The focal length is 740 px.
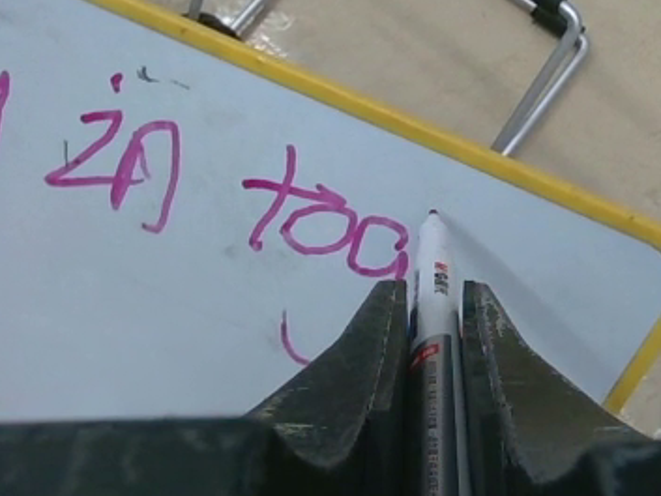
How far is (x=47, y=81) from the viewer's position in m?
0.221

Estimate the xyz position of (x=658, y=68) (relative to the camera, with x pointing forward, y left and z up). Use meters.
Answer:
(0.333, -0.157, 0.087)

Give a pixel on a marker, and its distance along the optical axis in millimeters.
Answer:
[435,386], 112 millimeters

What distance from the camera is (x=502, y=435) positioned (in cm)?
7.5

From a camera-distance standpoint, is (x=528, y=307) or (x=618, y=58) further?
(x=618, y=58)

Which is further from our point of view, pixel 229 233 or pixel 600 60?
pixel 600 60

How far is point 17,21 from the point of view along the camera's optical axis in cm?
21.6

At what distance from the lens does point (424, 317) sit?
0.449 feet

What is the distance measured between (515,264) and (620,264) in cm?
2.9

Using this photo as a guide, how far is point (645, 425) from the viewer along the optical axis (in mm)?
301

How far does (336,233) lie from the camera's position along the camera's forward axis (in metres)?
0.216

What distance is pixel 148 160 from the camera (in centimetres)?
22.2

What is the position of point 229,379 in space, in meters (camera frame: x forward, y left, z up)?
(0.244, 0.031, -0.041)

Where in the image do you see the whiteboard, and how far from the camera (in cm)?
(55, 311), 25.5 cm

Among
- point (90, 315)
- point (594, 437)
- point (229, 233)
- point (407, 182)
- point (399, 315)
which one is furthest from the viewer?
point (90, 315)

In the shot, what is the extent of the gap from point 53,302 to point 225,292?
0.198 feet

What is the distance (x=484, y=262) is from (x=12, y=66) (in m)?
0.146

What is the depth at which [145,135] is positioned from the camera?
0.220 meters

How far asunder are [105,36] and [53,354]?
0.110m
